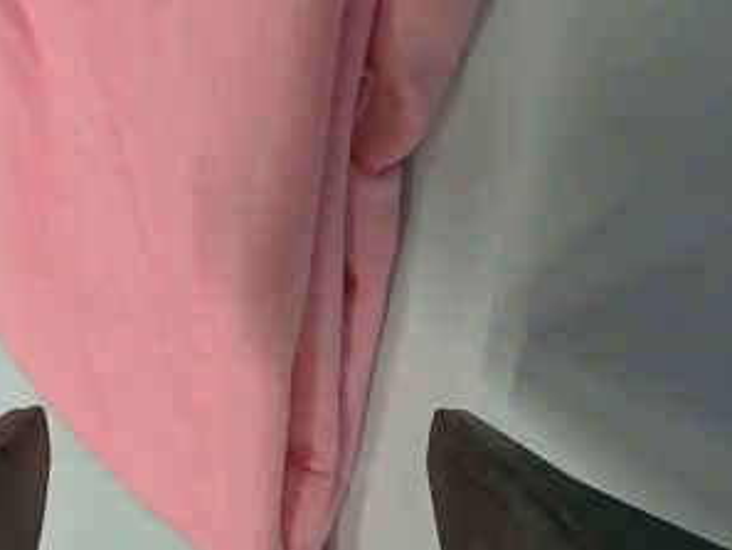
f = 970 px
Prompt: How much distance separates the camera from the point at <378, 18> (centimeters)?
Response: About 14.1 centimeters.

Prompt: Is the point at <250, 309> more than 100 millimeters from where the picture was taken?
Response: Yes.

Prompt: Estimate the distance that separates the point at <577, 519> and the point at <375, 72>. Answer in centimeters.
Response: About 7.7 centimeters.

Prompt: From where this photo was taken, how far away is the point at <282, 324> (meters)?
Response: About 0.176 meters.

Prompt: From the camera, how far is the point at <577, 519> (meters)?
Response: About 0.095 meters.

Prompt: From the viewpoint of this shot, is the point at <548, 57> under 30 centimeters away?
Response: Yes.

